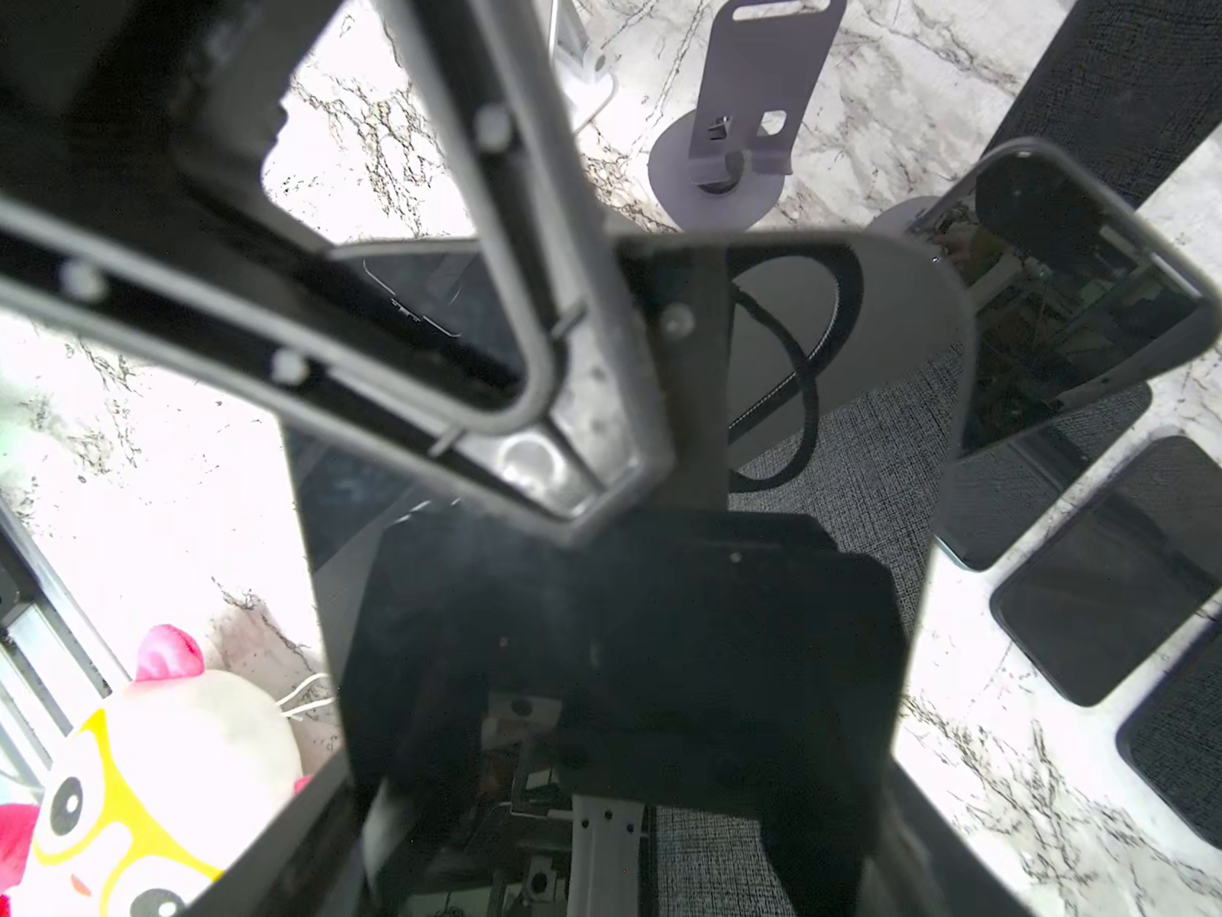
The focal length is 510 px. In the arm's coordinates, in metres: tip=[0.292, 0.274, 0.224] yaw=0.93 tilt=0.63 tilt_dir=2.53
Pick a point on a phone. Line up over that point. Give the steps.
Phone: pixel (1095, 310)
Going straight down, the gripper lands at: (582, 732)
Error right in the image ≈ 0.137 m
Error up in the image ≈ 0.089 m
Image right, in the arm's axes = (cos(yaw), sin(yaw)) = (cos(0.93), sin(0.93)) = (0.598, 0.802)
Image up, in the arm's axes = (-sin(yaw), cos(yaw)) = (-0.802, 0.598)
Move = error right × image right + error up × image up = 0.137 × (0.598, 0.802) + 0.089 × (-0.802, 0.598) = (0.011, 0.163) m
Target = tip + move = (0.292, 0.274) + (0.011, 0.163) = (0.303, 0.437) m
Distance to move = √(0.011² + 0.163²) = 0.163 m
Lined up already (within 0.02 m)? 0.163 ≥ 0.02, so no
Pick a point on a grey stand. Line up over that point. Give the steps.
Grey stand: pixel (724, 154)
Going straight down, the gripper lands at: (582, 732)
Error right in the image ≈ 0.076 m
Error up in the image ≈ 0.228 m
Image right, in the arm's axes = (cos(yaw), sin(yaw)) = (cos(0.93), sin(0.93)) = (0.598, 0.802)
Image up, in the arm's axes = (-sin(yaw), cos(yaw)) = (-0.802, 0.598)
Move = error right × image right + error up × image up = 0.076 × (0.598, 0.802) + 0.228 × (-0.802, 0.598) = (-0.137, 0.197) m
Target = tip + move = (0.292, 0.274) + (-0.137, 0.197) = (0.155, 0.471) m
Distance to move = √((-0.137)² + 0.197²) = 0.240 m
Lined up already (within 0.02 m)? 0.240 ≥ 0.02, so no
